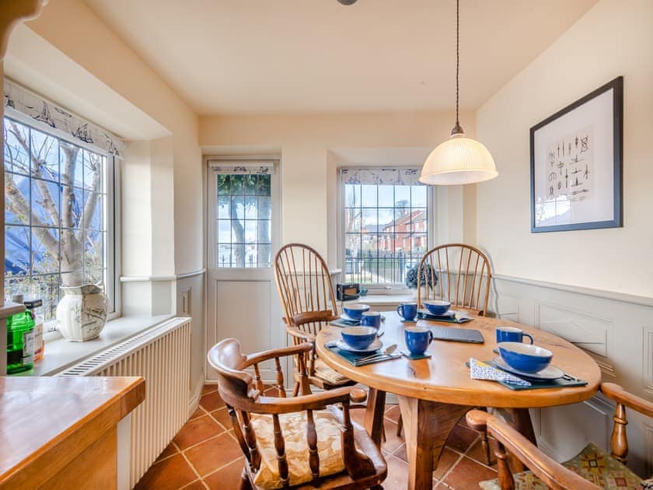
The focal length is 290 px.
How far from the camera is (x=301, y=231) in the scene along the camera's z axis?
8.75 ft

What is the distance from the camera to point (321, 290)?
2701 mm

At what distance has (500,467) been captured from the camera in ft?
2.74

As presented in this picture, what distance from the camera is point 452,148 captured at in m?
1.54

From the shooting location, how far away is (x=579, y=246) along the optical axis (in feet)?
5.28

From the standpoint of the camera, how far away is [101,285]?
2.01 meters

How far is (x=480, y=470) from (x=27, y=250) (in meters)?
2.79

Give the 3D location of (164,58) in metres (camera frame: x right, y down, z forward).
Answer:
(-1.02, -1.18, 1.86)

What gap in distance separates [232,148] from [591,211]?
2.65 m

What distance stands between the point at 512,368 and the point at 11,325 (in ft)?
6.37

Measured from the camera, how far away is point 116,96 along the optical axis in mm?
1672

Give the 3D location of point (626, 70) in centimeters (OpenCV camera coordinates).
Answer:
(138, -80, 135)

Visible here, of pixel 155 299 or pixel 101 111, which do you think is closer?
pixel 101 111

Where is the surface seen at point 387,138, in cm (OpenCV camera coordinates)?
(55, -96, 264)

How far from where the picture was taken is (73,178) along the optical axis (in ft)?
5.89

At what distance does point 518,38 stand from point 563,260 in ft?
4.31

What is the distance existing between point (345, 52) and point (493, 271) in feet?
6.47

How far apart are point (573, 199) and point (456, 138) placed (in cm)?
75

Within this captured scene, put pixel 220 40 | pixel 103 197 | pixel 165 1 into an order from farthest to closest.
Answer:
pixel 103 197
pixel 220 40
pixel 165 1

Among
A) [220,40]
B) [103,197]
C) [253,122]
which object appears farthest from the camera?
[253,122]

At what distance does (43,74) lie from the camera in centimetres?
141

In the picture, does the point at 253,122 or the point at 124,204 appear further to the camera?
the point at 253,122

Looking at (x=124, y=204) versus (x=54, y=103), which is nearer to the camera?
(x=54, y=103)
